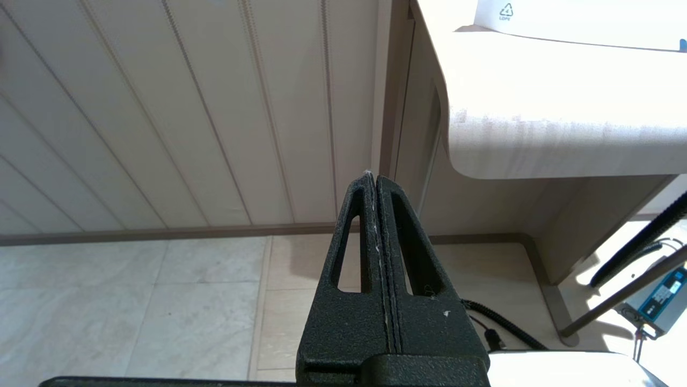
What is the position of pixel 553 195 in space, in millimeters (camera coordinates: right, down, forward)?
(567, -7, 956)

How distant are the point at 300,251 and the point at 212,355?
0.368 m

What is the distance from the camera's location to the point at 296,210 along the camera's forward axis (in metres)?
1.055

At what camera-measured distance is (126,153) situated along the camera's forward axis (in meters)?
0.828

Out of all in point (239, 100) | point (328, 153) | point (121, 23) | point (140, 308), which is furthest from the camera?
point (140, 308)

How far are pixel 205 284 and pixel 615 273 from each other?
3.766 ft

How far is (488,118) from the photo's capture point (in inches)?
12.08

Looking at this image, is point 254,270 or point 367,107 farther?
point 254,270

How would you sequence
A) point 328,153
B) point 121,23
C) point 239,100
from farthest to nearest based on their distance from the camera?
point 328,153
point 239,100
point 121,23

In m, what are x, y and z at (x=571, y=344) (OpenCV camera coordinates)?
(0.601, 0.394, 0.928)

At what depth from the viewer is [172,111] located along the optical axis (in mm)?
729

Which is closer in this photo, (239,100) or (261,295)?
(239,100)

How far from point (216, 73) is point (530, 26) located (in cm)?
53.1

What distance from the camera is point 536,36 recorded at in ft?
1.279

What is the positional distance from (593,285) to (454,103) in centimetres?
98.1

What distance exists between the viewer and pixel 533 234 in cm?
108.1

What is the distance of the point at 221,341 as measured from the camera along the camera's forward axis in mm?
940

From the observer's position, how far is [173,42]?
0.606m

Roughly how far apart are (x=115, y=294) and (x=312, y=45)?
938mm

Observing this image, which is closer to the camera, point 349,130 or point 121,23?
point 121,23

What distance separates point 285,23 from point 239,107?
211 millimetres

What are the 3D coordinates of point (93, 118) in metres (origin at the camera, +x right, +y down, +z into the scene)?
(-0.546, -0.170, 0.739)

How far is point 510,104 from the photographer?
1.021ft
